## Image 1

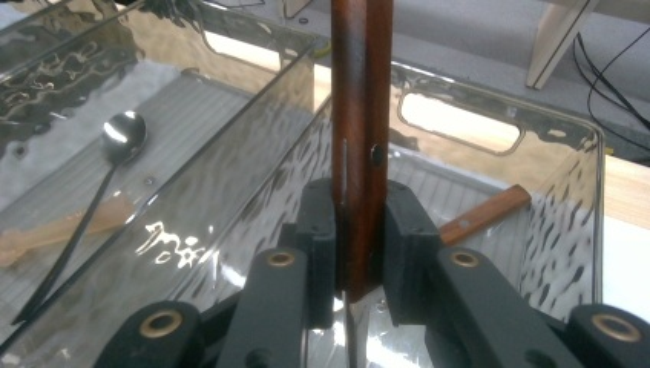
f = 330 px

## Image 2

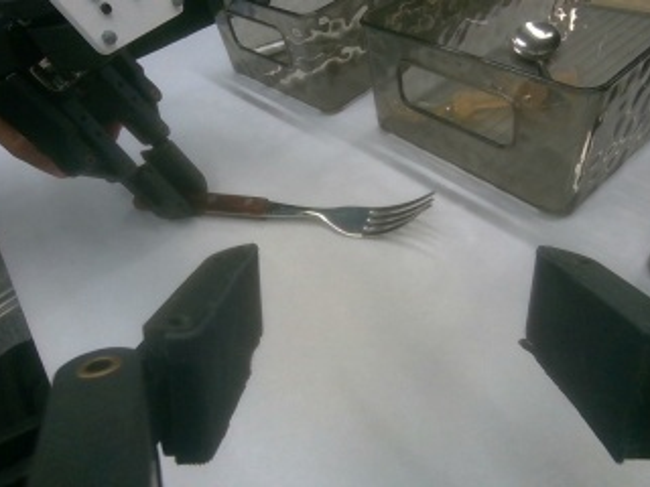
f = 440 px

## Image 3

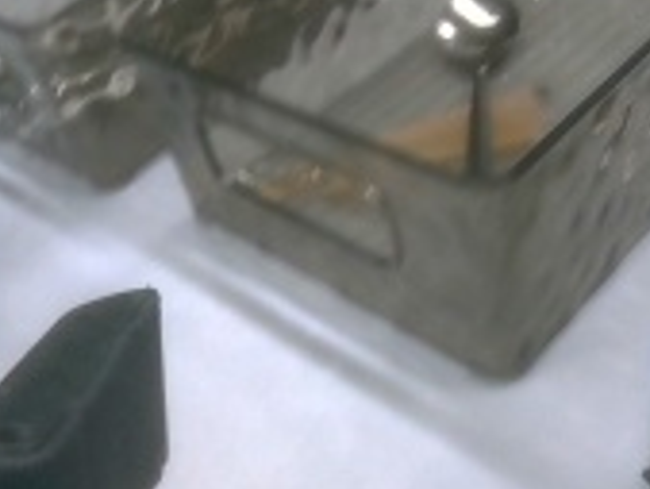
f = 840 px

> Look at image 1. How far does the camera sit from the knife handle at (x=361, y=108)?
3.0 inches
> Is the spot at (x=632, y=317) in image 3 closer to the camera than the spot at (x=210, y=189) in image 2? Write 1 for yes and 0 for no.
1
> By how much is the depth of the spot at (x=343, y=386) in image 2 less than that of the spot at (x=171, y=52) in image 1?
4.7 inches
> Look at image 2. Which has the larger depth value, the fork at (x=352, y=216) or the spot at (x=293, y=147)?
the spot at (x=293, y=147)
